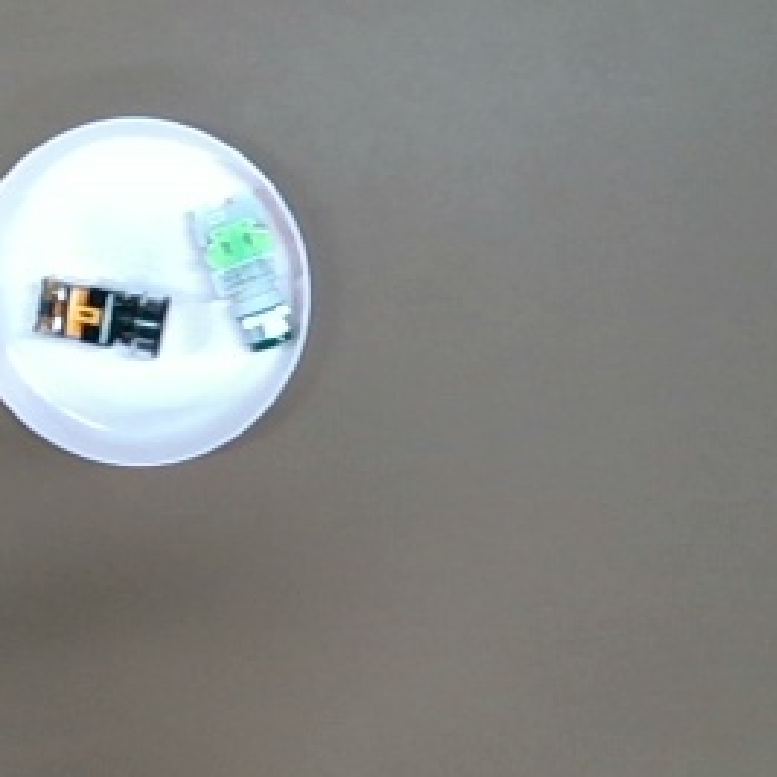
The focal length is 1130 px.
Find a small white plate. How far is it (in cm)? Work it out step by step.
Pixel: (97, 205)
Edge pixels: (13, 169), (258, 414)
Size in pixels = sqrt((258 - 13)^2 + (414 - 169)^2) = 346 px
True size ≈ 18.4 cm
Distance from the camera = focal length * true size / size in pixels = 1130 * 18.4 / 346 = 60.1 cm
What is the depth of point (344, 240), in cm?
61.0
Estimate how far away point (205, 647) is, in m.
0.65
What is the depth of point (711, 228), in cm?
60.5
